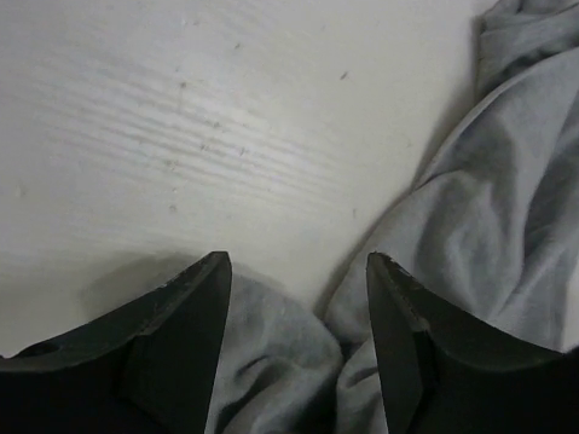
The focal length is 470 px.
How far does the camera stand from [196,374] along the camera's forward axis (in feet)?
0.353

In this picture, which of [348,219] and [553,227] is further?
[553,227]

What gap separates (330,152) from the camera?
0.215 m

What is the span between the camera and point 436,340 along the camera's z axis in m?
0.077

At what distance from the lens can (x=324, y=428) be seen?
0.724 ft

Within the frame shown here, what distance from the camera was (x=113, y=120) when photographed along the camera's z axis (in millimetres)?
162

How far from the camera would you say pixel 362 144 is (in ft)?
0.738

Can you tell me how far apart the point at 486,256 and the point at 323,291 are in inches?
3.64

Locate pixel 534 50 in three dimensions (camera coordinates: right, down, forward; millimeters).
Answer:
(145, -98, 268)

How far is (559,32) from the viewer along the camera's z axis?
0.893 feet

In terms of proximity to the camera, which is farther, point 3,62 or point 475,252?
point 475,252

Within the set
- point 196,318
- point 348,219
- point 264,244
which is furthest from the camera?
point 348,219

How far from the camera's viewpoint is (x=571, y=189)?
30.8 centimetres

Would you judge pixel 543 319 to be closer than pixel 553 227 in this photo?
No

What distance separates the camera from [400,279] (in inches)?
4.45

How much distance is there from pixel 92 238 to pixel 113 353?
98 millimetres

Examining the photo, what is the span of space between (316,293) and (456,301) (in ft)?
0.258

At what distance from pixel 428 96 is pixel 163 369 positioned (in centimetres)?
21.1

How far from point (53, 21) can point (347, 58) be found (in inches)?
4.78

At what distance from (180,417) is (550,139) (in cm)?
26.4

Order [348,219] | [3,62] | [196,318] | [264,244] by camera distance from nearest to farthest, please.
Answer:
1. [196,318]
2. [3,62]
3. [264,244]
4. [348,219]

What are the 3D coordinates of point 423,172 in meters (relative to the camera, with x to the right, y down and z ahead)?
(0.073, -0.024, 0.252)

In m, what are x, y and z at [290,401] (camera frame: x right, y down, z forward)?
(0.001, 0.081, 0.208)
